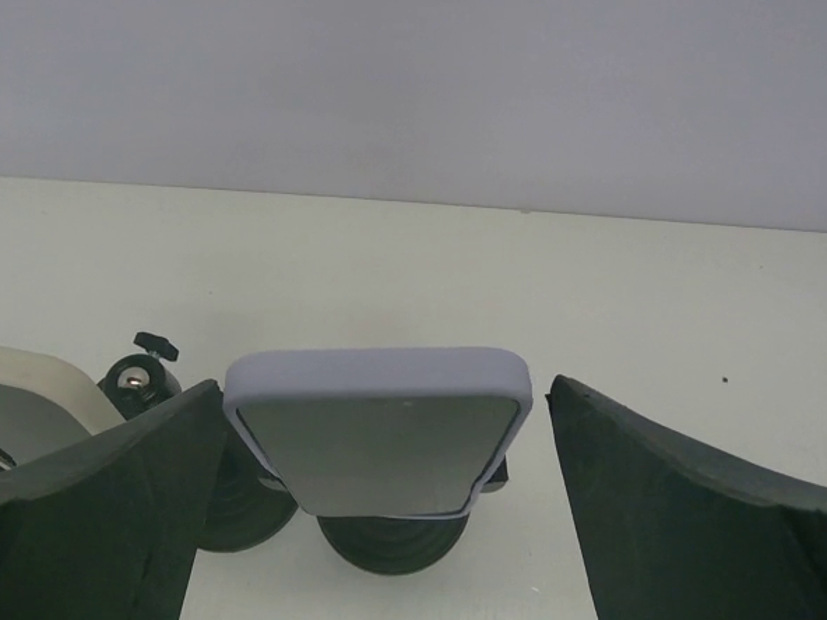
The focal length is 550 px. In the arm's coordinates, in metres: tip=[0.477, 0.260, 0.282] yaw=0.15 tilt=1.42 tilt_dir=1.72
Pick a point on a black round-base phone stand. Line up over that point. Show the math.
Black round-base phone stand: pixel (387, 546)
Spot straight below the gripper: (389, 391)
Gap right in the image ≈ -0.005 m
Gap up in the image ≈ -0.002 m
Image right, in the arm's axes = (cos(yaw), sin(yaw)) = (cos(0.15), sin(0.15)) = (0.989, 0.149)
Image up, in the arm's axes = (-sin(yaw), cos(yaw)) = (-0.149, 0.989)
Move = gap right · image right + gap up · image up = -0.005 · (0.989, 0.149) + (-0.002) · (-0.149, 0.989) = (-0.005, -0.003) m
New position = tip + move = (0.477, 0.260) + (-0.005, -0.003) = (0.472, 0.257) m
Length of the move = √((-0.005)² + (-0.003)²) = 0.006 m
Already lined up (within 0.02 m)? 0.006 < 0.02, so yes
